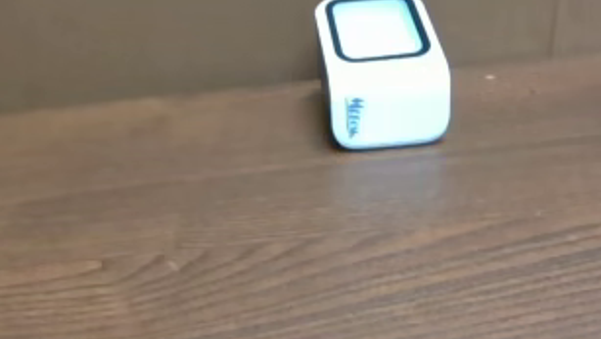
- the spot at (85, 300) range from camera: 360 mm
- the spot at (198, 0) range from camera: 585 mm
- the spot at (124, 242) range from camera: 409 mm
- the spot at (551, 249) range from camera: 388 mm
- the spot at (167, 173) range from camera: 483 mm
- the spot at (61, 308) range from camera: 356 mm
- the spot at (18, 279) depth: 380 mm
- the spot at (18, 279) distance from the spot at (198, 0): 315 mm
